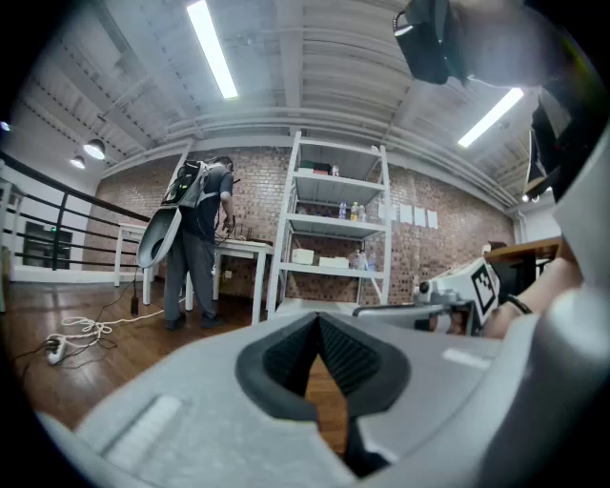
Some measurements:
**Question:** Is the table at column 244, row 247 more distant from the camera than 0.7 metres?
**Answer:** yes

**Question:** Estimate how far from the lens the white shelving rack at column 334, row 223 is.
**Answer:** 1.13 metres

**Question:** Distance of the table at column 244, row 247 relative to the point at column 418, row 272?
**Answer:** 2.14 metres

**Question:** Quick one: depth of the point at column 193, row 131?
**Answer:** 1.57 metres

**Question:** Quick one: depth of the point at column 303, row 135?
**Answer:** 2.03 metres

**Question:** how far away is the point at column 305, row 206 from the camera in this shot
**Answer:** 1.75 metres

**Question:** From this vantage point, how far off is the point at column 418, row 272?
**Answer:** 1.66 metres

